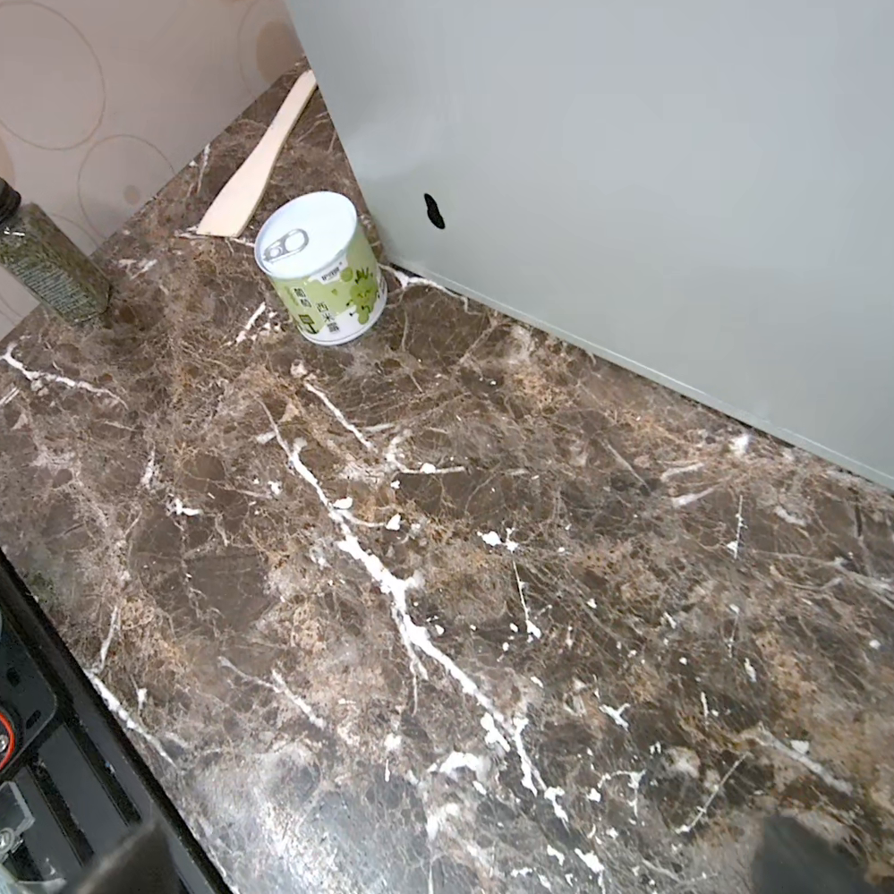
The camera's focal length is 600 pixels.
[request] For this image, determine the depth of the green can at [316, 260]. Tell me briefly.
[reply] Looks like 395 millimeters.
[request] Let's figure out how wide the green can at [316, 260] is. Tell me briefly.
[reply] 70 millimeters or so.
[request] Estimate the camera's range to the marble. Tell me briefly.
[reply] About 330 millimeters.
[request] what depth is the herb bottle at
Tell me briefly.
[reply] Looks like 468 millimeters.
